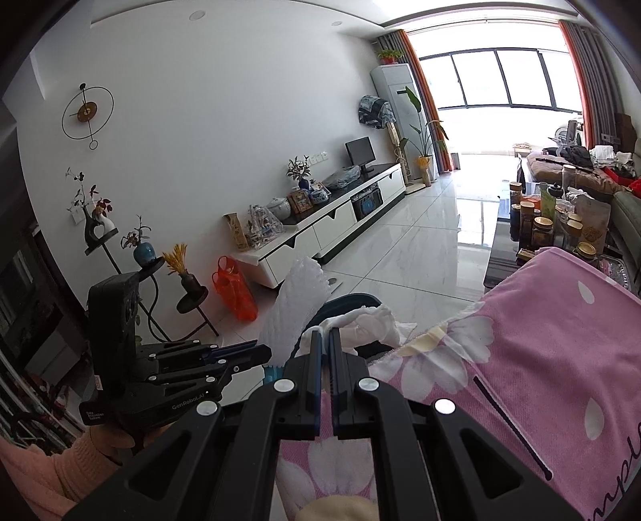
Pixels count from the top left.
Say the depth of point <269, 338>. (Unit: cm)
23.5 cm.
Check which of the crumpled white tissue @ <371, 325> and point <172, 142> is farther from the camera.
Point <172, 142>.
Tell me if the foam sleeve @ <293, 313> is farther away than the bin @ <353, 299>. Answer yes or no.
No.
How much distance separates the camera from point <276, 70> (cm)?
161.5 cm.
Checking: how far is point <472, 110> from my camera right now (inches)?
121.6 in.
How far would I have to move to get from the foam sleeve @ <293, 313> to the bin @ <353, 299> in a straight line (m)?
0.179 m.
